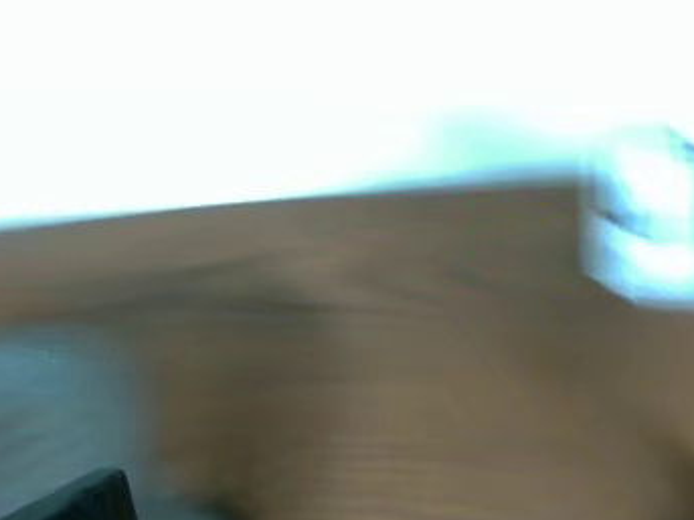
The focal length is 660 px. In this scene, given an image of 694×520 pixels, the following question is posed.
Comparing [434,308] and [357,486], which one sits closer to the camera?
[357,486]

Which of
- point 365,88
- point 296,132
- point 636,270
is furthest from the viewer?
point 296,132

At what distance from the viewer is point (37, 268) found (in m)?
0.75

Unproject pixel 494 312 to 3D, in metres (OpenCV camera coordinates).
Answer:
(0.135, 0.048, 0.586)

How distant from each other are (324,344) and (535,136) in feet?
0.88

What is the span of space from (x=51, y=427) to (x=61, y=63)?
321mm

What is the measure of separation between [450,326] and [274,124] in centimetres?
24.4

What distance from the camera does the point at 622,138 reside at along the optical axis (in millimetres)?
563

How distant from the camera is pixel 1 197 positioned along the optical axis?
76.3 centimetres

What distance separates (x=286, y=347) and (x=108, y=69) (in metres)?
0.28

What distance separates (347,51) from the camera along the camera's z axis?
0.54 m

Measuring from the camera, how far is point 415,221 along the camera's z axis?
0.66 metres

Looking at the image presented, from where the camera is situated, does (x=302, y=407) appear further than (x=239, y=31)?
Yes

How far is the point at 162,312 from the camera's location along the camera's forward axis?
2.220ft

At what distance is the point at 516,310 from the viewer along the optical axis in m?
0.58

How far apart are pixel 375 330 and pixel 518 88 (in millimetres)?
249

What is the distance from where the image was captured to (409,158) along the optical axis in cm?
62.4

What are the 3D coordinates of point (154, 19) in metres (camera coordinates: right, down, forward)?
(-0.147, -0.188, 0.544)

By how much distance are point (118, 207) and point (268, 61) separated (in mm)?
284

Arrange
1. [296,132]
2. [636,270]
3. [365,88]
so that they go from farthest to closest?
1. [296,132]
2. [365,88]
3. [636,270]

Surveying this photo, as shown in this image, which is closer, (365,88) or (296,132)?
(365,88)

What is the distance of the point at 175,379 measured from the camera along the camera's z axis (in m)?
0.63

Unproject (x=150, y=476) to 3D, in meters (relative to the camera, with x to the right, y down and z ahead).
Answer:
(-0.164, 0.185, 0.585)
